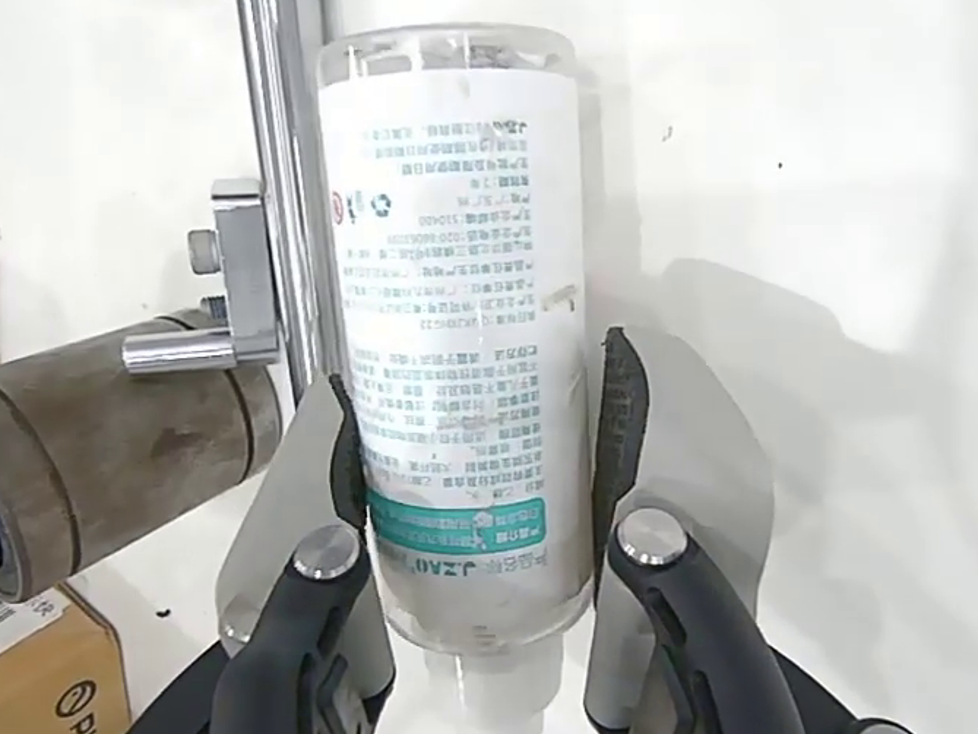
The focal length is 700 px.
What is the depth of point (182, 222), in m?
0.182
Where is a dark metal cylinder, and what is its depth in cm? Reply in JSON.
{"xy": [46, 461], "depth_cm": 14.3}
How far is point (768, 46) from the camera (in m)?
0.096
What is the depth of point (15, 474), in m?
0.139
